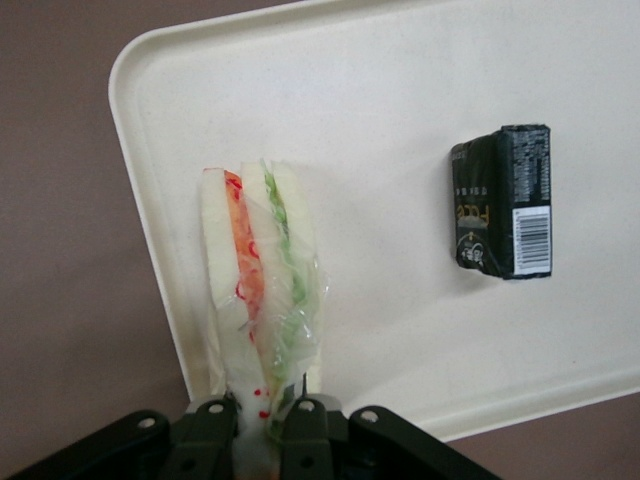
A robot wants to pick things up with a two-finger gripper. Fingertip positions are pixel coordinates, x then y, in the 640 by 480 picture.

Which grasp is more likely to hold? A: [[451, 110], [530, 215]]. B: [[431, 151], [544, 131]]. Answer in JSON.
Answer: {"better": "B", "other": "slips"}

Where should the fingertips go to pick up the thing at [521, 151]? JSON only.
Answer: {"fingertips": [[426, 228], [558, 215]]}

